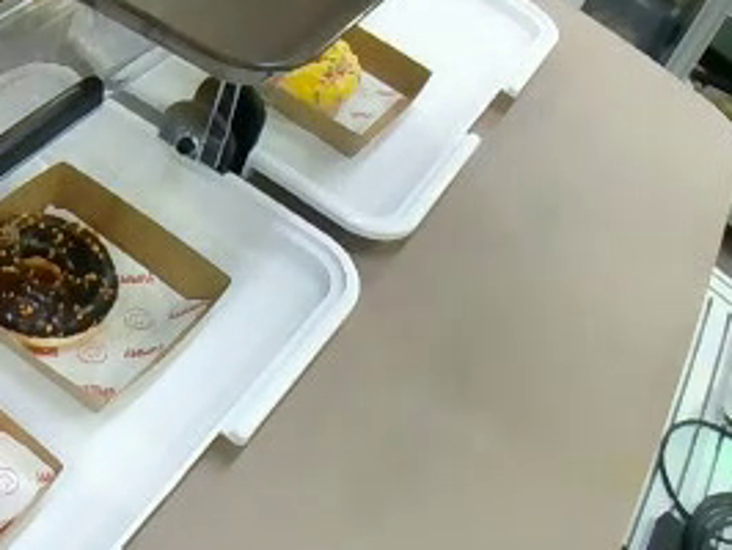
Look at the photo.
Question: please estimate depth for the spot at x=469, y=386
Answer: I'd say 68.8 cm.

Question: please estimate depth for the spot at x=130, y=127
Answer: I'd say 68.7 cm.

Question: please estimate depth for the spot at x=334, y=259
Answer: I'd say 67.8 cm.

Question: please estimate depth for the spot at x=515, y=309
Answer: I'd say 75.6 cm.

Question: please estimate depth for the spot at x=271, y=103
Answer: I'd say 77.9 cm.

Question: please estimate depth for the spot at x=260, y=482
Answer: I'd say 57.3 cm.

